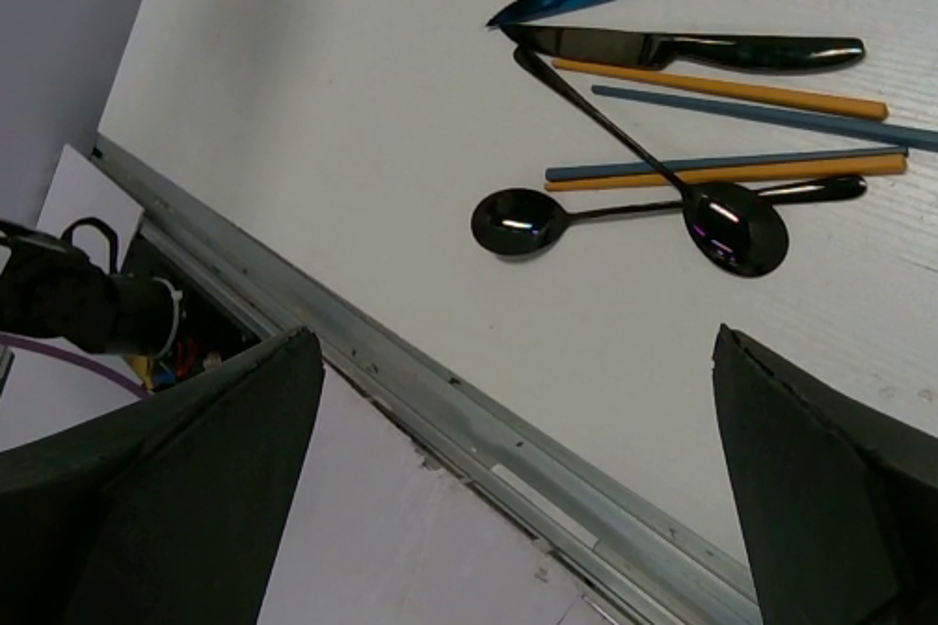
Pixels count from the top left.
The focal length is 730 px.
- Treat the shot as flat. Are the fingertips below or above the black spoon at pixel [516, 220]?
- Below.
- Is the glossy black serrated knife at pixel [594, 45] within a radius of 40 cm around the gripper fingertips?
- Yes.
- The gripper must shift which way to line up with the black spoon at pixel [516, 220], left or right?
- Left.
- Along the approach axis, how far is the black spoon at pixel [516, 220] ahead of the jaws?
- Around 192 mm.
